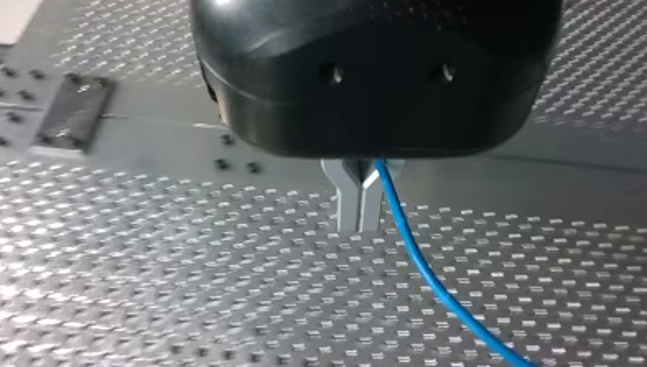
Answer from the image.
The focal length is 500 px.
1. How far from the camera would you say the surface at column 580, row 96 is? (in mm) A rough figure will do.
547
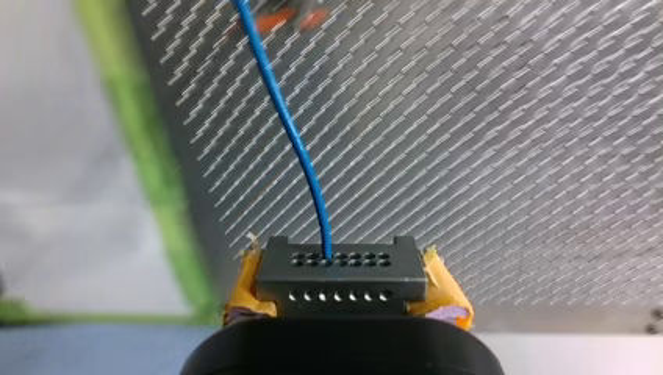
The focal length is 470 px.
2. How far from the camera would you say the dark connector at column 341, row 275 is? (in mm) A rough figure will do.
112
